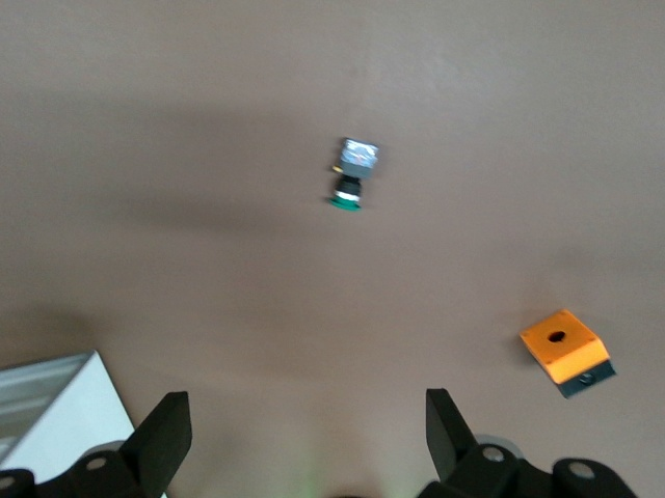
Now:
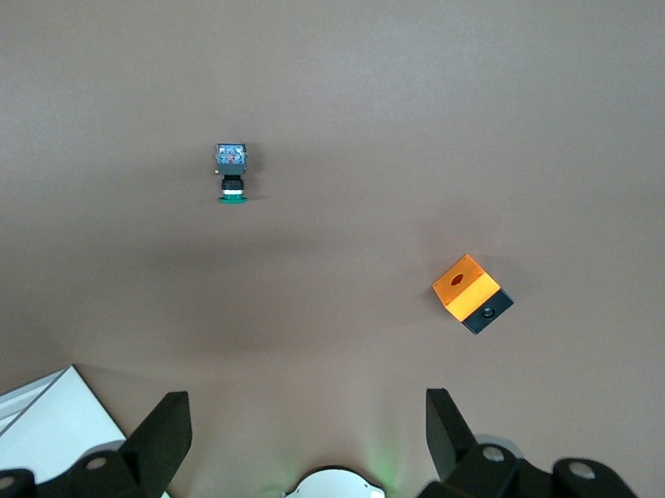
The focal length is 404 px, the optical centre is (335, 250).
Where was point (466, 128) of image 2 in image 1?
[610, 179]
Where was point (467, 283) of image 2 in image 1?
[573, 345]
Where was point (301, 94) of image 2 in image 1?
[452, 103]
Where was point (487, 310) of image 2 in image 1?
[587, 377]
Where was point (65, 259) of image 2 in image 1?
[120, 231]
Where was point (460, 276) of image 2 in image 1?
[561, 334]
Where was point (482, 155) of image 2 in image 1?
[616, 211]
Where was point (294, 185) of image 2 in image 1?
[412, 201]
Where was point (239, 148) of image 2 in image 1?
[370, 150]
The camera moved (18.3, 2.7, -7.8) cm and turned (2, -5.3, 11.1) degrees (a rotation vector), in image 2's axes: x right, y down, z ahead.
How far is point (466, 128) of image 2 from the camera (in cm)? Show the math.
Same point in image 1: (610, 179)
Lens distortion: small
With the camera's turn undone = (610, 179) rotated by (-2, 5.3, -11.1) degrees = (646, 131)
Shift in x = 646 - 466 = 180 px
Pixels from centre = 646 - 335 = 311 px
Depth = (focal length · move right - pixels from centre · move ahead) / shift = (404 · 18.3 - 311 · (-7.8)) / 180 = (7393.2 - (-2425.8)) / 180 = 9819 / 180 = 54.5 cm
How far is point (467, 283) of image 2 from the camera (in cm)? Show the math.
Same point in image 1: (573, 345)
Lens distortion: small
With the camera's turn undone = (573, 345) rotated by (-2, 5.3, -11.1) degrees = (645, 312)
Shift in x = 645 - 467 = 178 px
Pixels from centre = 645 - 335 = 310 px
Depth = (focal length · move right - pixels from centre · move ahead) / shift = (404 · 18.3 - 310 · (-7.8)) / 178 = (7393.2 - (-2418)) / 178 = 9811.2 / 178 = 55.1 cm
